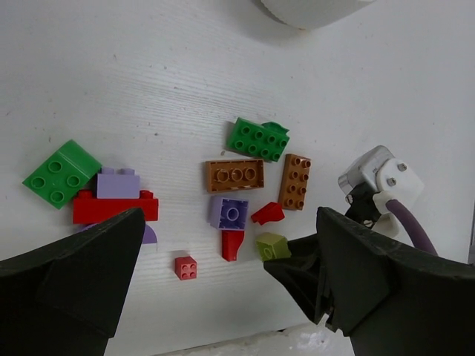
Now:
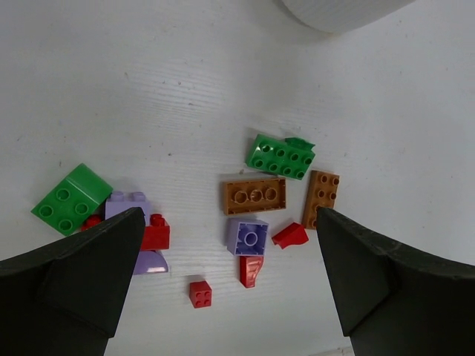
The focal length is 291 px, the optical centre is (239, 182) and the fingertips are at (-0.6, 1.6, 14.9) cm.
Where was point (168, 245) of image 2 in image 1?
[156, 217]
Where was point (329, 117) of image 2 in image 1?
[301, 106]
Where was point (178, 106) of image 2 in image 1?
[164, 89]
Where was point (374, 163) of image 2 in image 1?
[341, 149]
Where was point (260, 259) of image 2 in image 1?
[241, 234]
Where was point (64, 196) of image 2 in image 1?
[56, 168]
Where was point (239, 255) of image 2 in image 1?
[222, 229]
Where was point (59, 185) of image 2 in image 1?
[50, 158]
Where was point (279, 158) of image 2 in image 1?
[257, 140]
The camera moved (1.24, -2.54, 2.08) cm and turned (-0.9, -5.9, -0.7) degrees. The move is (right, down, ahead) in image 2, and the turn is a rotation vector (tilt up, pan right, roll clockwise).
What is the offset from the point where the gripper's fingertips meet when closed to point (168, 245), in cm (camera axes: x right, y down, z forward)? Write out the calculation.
Match in image 1: (156, 217)
Lens distortion: small
Without the rotation = (156, 217) rotated by (0.9, 5.9, 0.7) degrees = (187, 211)
Parallax in y = 211 − 245 = -34 px
Pixels from centre = 211 − 182 = 29 px
Depth = (focal length × move down − pixels from centre × move ahead) ÷ parallax = (291 × (-2.54) − 29 × 2.08) ÷ (-34) = (-739.14 − 60.32) ÷ (-34) = -799.46 ÷ (-34) = 23.5 cm
Right of the camera = (x − centre x) × depth ÷ focal length = (168 − 239) × 23.5 ÷ 291 = -5.7 cm
Down from the camera = (y − centre y) × depth ÷ focal length = (245 − 182) × 23.5 ÷ 291 = 5.1 cm
From the fingertips = (right, down, depth) − fingertips = (-5.7, 5.1, 23.5) − (-0.6, 1.6, 14.9) = (-5.1, 3.5, 8.6) cm
Between the fingers? no
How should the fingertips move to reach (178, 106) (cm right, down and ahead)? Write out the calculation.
Match in image 1: (164, 89)
Lens distortion: small
Without the rotation = (164, 89) rotated by (0.9, 5.9, 0.7) degrees = (196, 85)
Parallax in y = 85 − 106 = -21 px
Pixels from centre = 85 − 182 = -97 px
Depth = (focal length × move down − pixels from centre × move ahead) ÷ parallax = (291 × (-2.54) − (-97) × 2.08) ÷ (-21) = (-739.14 − (-201.76)) ÷ (-21) = -537.38 ÷ (-21) = 25.6 cm
Right of the camera = (x − centre x) × depth ÷ focal length = (178 − 239) × 25.6 ÷ 291 = -5.4 cm
Down from the camera = (y − centre y) × depth ÷ focal length = (106 − 182) × 25.6 ÷ 291 = -6.7 cm
From the fingertips = (right, down, depth) − fingertips = (-5.4, -6.7, 25.6) − (-0.6, 1.6, 14.9) = (-4.8, -8.3, 10.7) cm
Between the fingers? no
